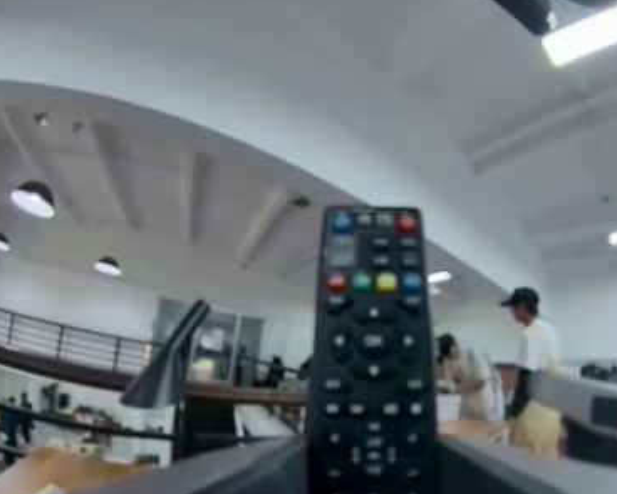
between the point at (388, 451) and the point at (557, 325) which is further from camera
The point at (557, 325).
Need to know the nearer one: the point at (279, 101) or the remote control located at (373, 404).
The remote control located at (373, 404), by the look of it.
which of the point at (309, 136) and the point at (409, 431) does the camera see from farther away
the point at (309, 136)
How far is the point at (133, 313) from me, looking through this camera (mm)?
4492 mm or so.
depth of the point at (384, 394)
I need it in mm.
Depth: 80 mm.
